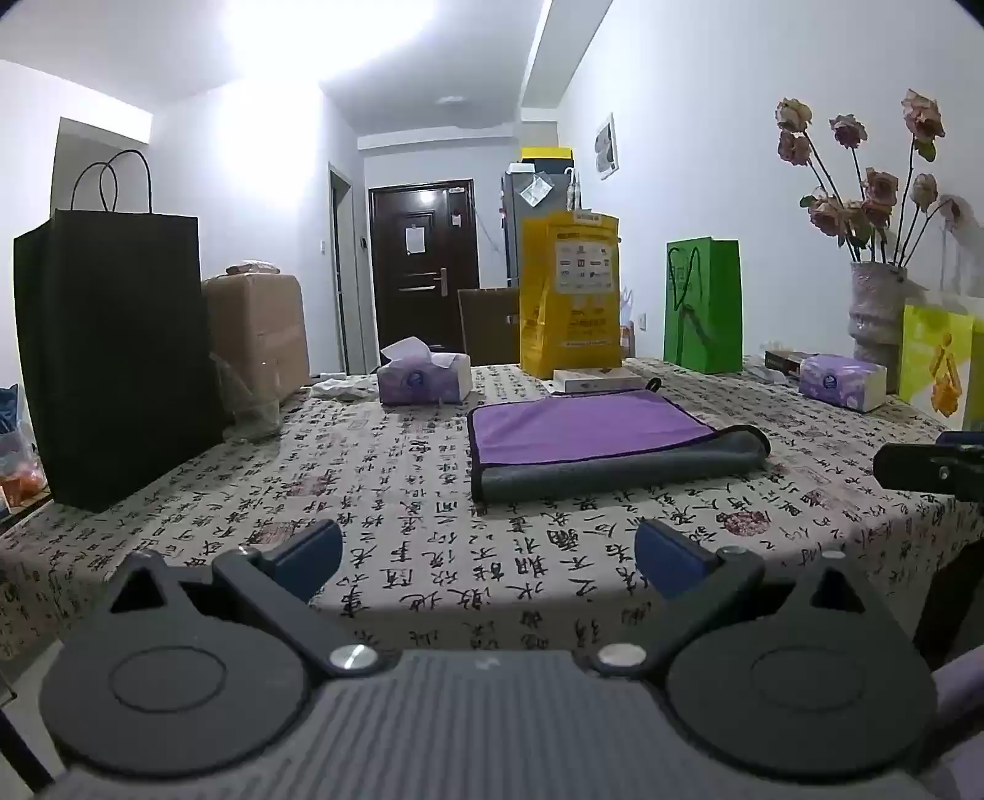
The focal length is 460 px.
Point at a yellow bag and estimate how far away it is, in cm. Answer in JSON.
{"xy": [569, 276], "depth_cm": 76.6}
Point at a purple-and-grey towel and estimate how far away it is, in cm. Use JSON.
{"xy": [623, 440], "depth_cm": 48.6}
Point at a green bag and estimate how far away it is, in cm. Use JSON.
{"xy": [702, 334], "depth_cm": 81.3}
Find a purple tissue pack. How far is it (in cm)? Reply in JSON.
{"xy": [845, 381], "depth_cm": 53.0}
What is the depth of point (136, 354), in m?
0.402
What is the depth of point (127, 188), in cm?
239.1
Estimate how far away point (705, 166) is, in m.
1.317
